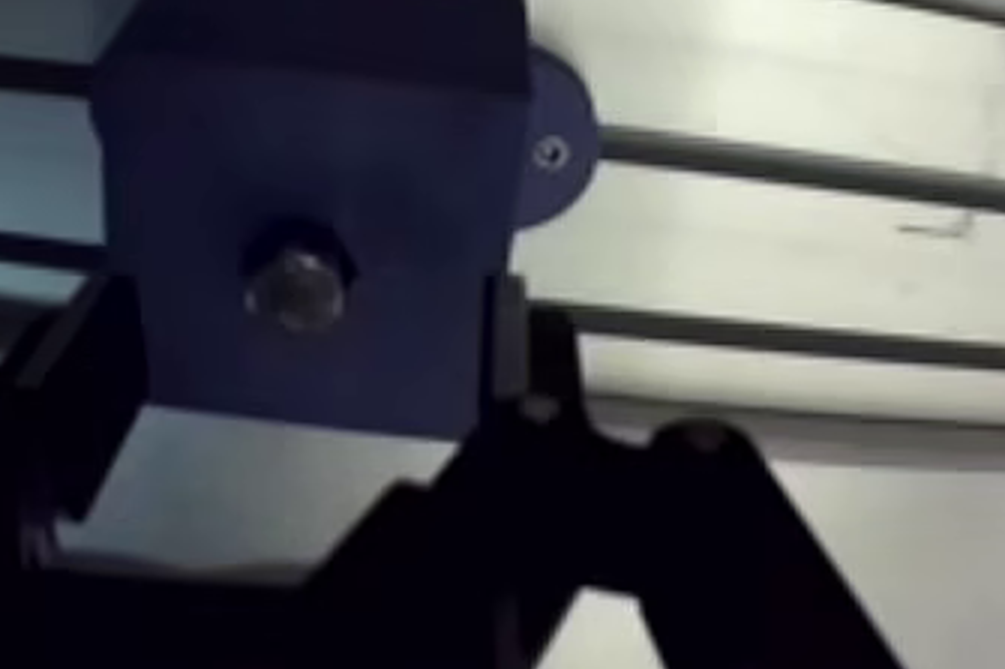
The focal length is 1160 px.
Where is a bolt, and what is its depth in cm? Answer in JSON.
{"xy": [298, 283], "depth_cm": 19.7}
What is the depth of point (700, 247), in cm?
28.5
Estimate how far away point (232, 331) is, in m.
0.210
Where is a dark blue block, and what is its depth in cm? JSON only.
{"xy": [310, 94], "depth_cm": 19.0}
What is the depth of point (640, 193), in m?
0.278
